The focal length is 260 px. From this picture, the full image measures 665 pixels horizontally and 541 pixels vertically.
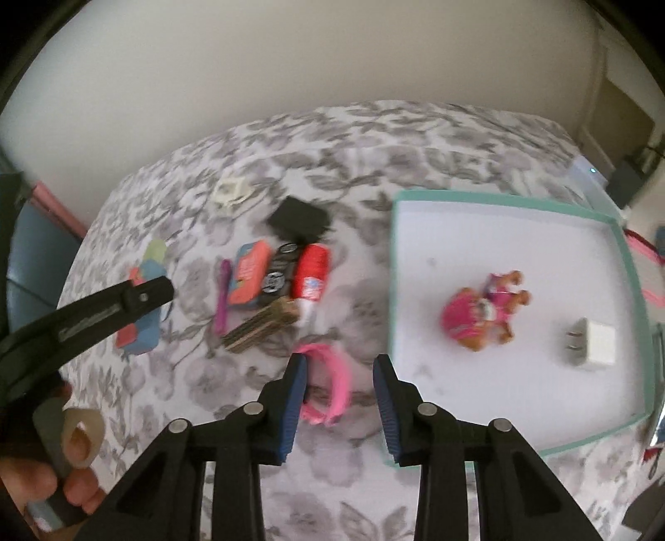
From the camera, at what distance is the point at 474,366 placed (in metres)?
0.175

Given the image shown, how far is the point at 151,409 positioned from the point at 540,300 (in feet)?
1.398

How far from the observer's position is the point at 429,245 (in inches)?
8.83

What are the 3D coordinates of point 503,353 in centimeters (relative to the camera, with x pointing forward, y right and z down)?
(17.1, 13.5, 4.9)

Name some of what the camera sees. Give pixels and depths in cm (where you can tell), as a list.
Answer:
- pink band (333, 387)
- teal-rimmed white tray (498, 374): 16.6 cm
- white charger plug (591, 341)
- pink toy dog (481, 316): 15.4 cm

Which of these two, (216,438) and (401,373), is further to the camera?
(401,373)

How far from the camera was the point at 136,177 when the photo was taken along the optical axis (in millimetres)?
528

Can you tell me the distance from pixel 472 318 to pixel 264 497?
0.224 meters

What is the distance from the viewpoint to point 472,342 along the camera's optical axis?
0.523ft

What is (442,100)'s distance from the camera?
352 millimetres

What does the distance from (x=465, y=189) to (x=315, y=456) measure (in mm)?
304

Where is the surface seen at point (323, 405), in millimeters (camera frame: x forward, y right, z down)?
(192, -11, 90)

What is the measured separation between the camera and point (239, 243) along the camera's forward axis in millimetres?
285

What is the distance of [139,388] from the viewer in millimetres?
236

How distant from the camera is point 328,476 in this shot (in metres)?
0.166

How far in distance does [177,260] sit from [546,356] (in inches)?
17.18

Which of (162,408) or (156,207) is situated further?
(156,207)

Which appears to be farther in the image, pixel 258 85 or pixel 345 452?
pixel 258 85
